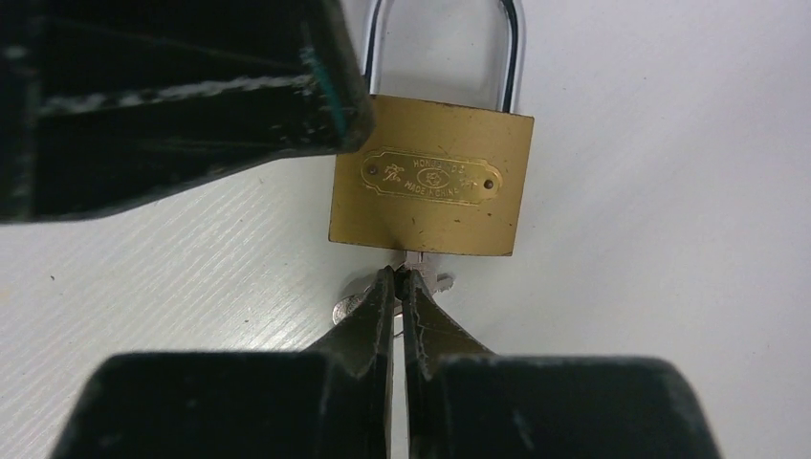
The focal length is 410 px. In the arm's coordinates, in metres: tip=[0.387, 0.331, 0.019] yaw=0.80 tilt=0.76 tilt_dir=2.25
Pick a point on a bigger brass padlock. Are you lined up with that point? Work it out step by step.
Bigger brass padlock: pixel (429, 185)
Spot straight below the gripper: (396, 271)
Error right in the image ≈ 0.009 m
Error up in the image ≈ 0.034 m
Image right, in the arm's axes = (cos(yaw), sin(yaw)) = (cos(0.80), sin(0.80)) = (0.697, 0.717)
Image up, in the arm's axes = (-sin(yaw), cos(yaw)) = (-0.717, 0.697)
Move = error right × image right + error up × image up = 0.009 × (0.697, 0.717) + 0.034 × (-0.717, 0.697) = (-0.018, 0.030) m
Goal = tip + move = (0.387, 0.331) + (-0.018, 0.030) = (0.369, 0.361) m
Length of the move = √((-0.018)² + 0.030²) = 0.035 m
Lined up (within 0.02 m)? 0.035 ≥ 0.02, so no
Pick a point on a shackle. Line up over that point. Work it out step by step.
Shackle: pixel (514, 40)
Spot straight below the gripper: (396, 271)
Error right in the image ≈ 0.043 m
Error up in the image ≈ 0.085 m
Image right, in the arm's axes = (cos(yaw), sin(yaw)) = (cos(0.80), sin(0.80)) = (0.697, 0.717)
Image up, in the arm's axes = (-sin(yaw), cos(yaw)) = (-0.717, 0.697)
Move = error right × image right + error up × image up = 0.043 × (0.697, 0.717) + 0.085 × (-0.717, 0.697) = (-0.031, 0.090) m
Goal = tip + move = (0.387, 0.331) + (-0.031, 0.090) = (0.356, 0.421) m
Length of the move = √((-0.031)² + 0.090²) = 0.095 m
Already lined up (within 0.02 m)? 0.095 ≥ 0.02, so no
